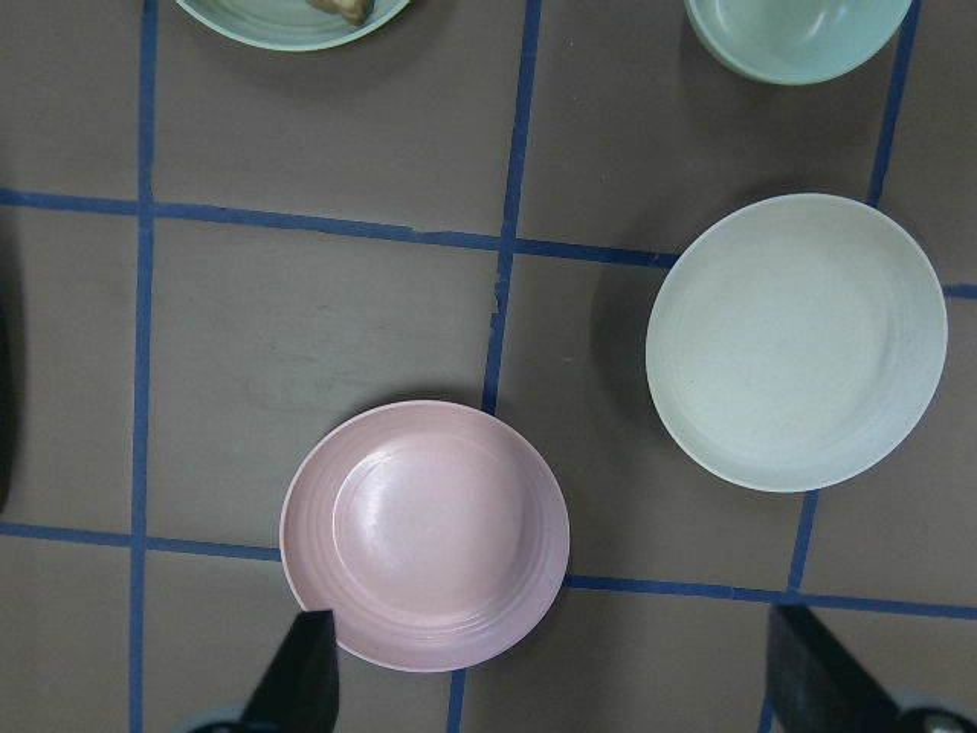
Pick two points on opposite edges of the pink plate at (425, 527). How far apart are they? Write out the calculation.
Physical span ~ 20.3 cm
Opposite edges: (327, 436), (525, 635)
Apparent span = sqrt((525 - 327)**2 + (635 - 436)**2) = 281 px
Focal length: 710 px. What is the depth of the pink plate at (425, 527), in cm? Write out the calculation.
Depth = focal length * physical span / apparent span = 710 * 20.3 / 281 = 51.3 cm
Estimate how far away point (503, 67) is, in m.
0.461
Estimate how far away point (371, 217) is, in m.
0.478
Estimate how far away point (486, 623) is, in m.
0.525
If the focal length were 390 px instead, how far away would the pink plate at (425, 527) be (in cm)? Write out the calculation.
Depth = focal length * physical span / apparent span = 390 * 20.3 / 281 = 28.2 cm
